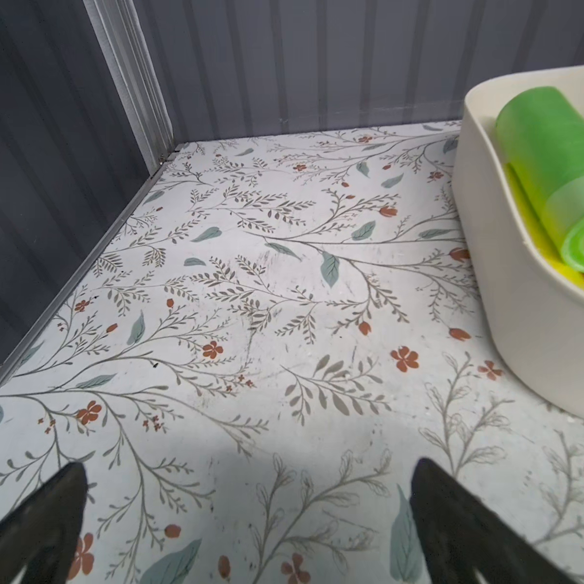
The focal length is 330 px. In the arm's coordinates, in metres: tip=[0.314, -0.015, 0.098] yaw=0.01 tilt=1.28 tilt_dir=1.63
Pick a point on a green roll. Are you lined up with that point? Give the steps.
Green roll: at (583, 202)
Spot straight below the gripper: (276, 546)
Offset right in the picture ≈ 0.167 m
Offset up in the picture ≈ 0.111 m
Picture right, in the arm's axes = (cos(yaw), sin(yaw)) = (cos(0.01), sin(0.01)) = (1.000, 0.010)
Picture up, in the arm's axes = (-sin(yaw), cos(yaw)) = (-0.010, 1.000)
Move = offset right × picture right + offset up × picture up = 0.167 × (1.000, 0.010) + 0.111 × (-0.010, 1.000) = (0.166, 0.113) m
Target = tip + move = (0.314, -0.015) + (0.166, 0.113) = (0.480, 0.098) m
Length of the move = √(0.166² + 0.113²) = 0.201 m
Lined up (within 0.02 m)? 0.201 ≥ 0.02, so no
